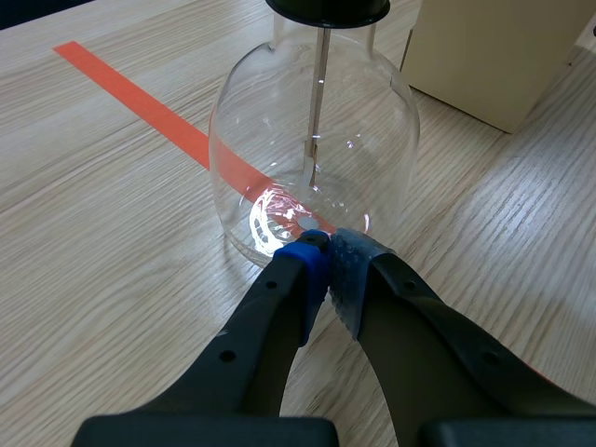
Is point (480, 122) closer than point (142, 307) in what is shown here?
No

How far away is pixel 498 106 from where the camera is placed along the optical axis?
0.835 ft

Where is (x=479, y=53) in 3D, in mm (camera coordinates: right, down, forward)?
(118, -117, 240)

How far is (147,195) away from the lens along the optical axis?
0.219 metres

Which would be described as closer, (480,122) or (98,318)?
(98,318)

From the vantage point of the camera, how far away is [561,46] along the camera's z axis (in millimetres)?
211

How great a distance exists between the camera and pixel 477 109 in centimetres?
26.5

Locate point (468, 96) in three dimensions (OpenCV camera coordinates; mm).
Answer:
(121, -97, 263)

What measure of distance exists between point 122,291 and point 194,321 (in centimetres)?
4.1

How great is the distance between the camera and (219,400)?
0.062 metres

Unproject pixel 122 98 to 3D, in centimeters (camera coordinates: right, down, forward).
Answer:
(-13.3, -9.8, 27.0)

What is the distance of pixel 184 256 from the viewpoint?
0.643 ft

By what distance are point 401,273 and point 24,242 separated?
204 millimetres

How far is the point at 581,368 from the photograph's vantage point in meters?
0.170

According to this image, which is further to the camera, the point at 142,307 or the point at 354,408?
the point at 142,307

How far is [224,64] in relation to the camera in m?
0.296

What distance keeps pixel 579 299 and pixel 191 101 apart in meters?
0.274

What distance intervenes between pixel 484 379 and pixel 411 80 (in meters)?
0.266

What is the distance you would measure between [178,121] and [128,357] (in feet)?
0.533

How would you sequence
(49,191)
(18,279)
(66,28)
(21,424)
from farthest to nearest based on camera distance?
(66,28) > (49,191) > (18,279) > (21,424)

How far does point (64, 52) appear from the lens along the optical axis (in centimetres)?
30.1

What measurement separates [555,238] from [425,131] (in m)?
0.108

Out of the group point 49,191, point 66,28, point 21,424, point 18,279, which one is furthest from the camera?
point 66,28
